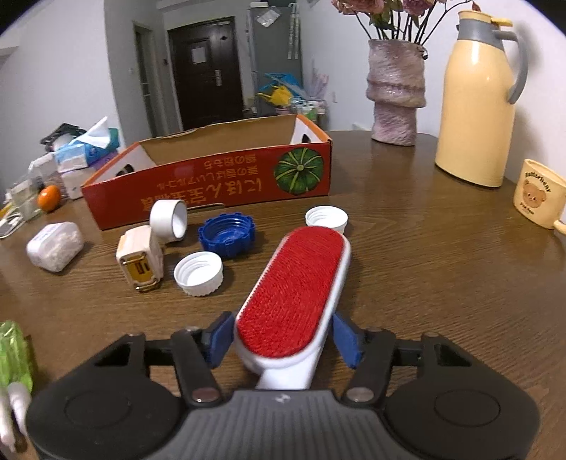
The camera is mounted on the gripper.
Q: How far away does the open red cardboard box at (212, 191) sit from the point where this was shot?
(A) 0.30 m (B) 0.12 m (C) 0.19 m
A: A
Q: Report the depth value at the vase at (394, 92).
(A) 0.42 m (B) 0.82 m (C) 0.22 m
A: A
Q: Report the depth value at the cream gadget at (140, 264).
(A) 0.32 m (B) 0.20 m (C) 0.13 m (D) 0.08 m
A: B
Q: From the camera, how far is the yellow flask at (477, 103)?
(A) 0.75 m (B) 0.27 m (C) 0.45 m (D) 1.24 m
A: B
Q: Give me the depth of the red lint brush at (293, 293).
(A) 0.15 m (B) 0.08 m
A: A
Q: Which has more distance from the camera: pixel (223, 380) or pixel (218, 294)?
(A) pixel (218, 294) (B) pixel (223, 380)
A: A
